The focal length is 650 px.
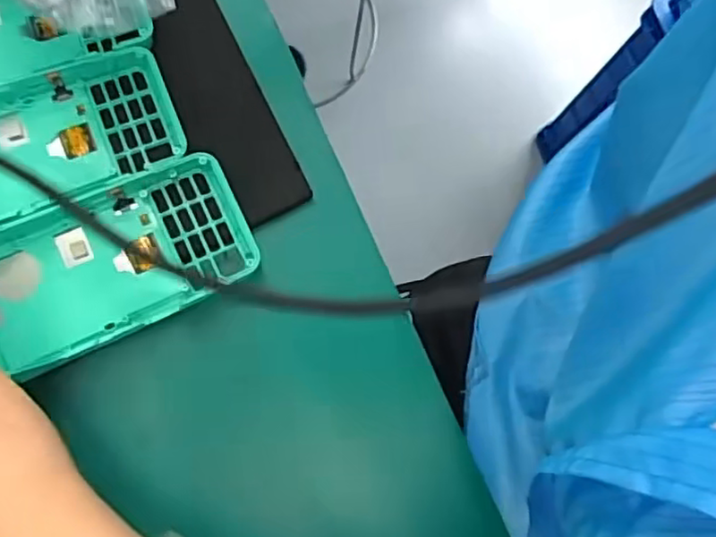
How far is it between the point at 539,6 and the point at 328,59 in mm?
462

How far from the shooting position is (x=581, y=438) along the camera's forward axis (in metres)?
0.260

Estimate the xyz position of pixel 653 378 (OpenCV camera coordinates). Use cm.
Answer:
(9.9, 3.7, 23.0)

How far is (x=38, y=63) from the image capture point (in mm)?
359

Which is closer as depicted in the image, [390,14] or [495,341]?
[495,341]

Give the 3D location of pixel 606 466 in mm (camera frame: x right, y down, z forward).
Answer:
(74, 60, 202)

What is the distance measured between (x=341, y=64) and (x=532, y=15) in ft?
1.415

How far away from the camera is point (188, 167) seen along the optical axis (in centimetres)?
35.0

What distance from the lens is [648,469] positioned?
186 millimetres

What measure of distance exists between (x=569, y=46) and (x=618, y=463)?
4.612 feet

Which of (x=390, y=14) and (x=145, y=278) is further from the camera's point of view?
(x=390, y=14)

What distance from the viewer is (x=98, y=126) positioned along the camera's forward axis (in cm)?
35.8

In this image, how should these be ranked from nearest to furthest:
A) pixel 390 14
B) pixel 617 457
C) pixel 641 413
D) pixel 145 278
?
pixel 617 457, pixel 641 413, pixel 145 278, pixel 390 14

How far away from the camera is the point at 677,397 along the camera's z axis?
21.6cm

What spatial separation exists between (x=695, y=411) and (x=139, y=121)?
0.306m

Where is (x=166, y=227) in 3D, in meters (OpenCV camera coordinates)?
(-0.107, -0.023, 0.353)

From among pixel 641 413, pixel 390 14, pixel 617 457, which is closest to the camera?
pixel 617 457

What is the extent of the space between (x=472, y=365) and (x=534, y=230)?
8.4 cm

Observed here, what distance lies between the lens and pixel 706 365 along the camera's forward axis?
214 millimetres

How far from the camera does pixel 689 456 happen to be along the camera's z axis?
0.175 meters

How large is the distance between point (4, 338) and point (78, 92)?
0.145m

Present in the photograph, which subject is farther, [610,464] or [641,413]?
[641,413]

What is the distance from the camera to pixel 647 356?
23.9 centimetres
